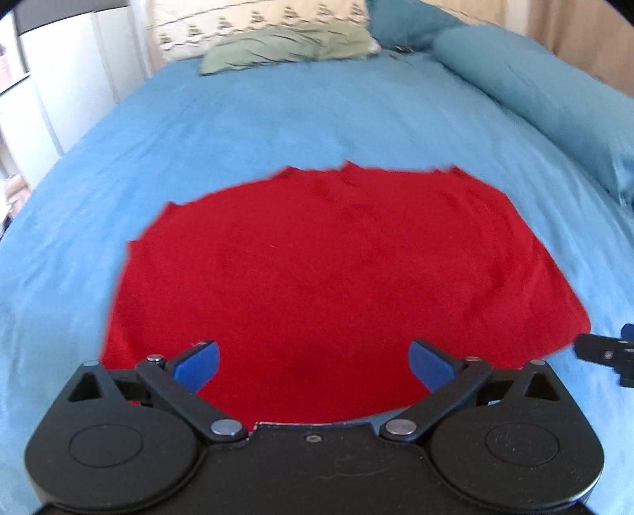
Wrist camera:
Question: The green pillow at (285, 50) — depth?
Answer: 807 mm

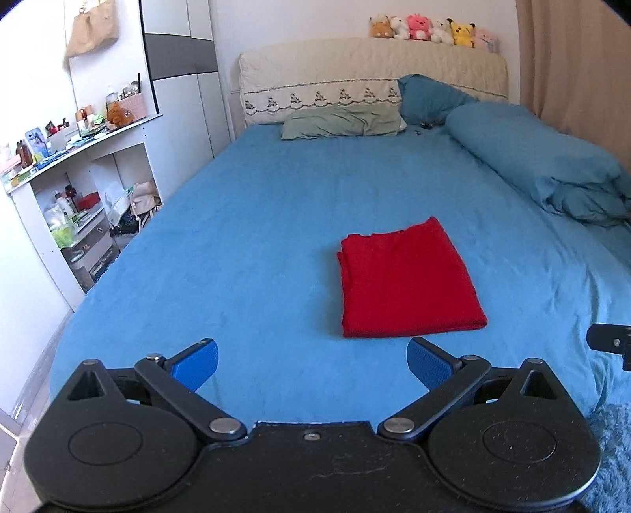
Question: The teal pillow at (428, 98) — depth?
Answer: 1370 mm

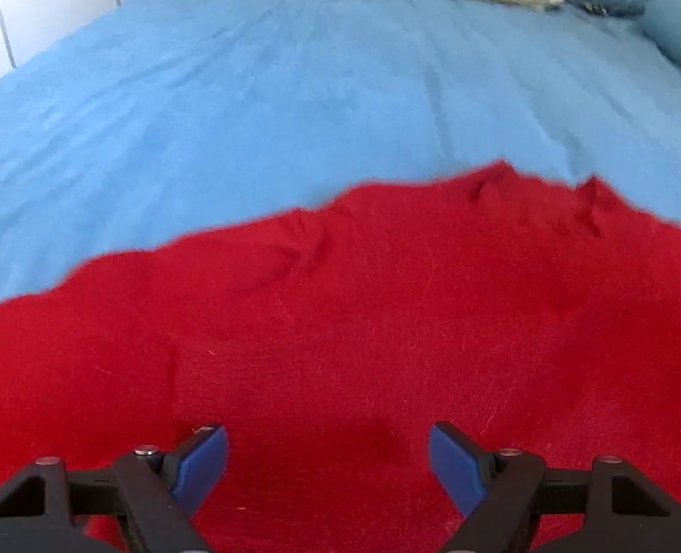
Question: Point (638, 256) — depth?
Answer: 240 mm

